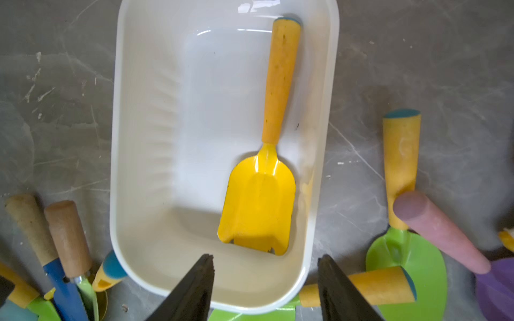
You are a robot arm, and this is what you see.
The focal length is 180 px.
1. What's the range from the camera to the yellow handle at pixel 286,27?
~0.151 m.
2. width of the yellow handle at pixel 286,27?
~0.022 m.
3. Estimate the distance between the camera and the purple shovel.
~0.140 m.
